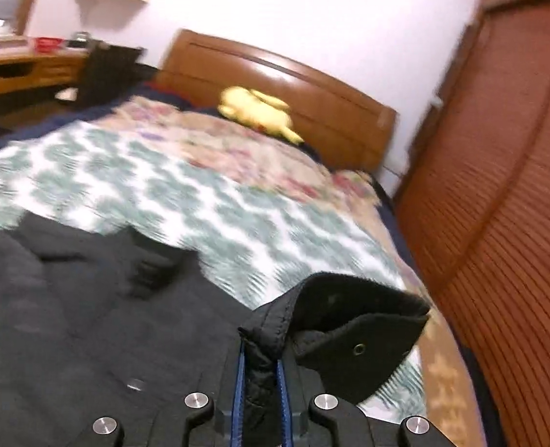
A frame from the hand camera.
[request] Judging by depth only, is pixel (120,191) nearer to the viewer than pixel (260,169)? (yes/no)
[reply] Yes
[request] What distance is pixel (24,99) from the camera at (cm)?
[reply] 106.9 cm
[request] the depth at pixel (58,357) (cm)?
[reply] 25.2 cm
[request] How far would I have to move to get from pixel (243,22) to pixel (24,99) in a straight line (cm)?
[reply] 135.1 cm
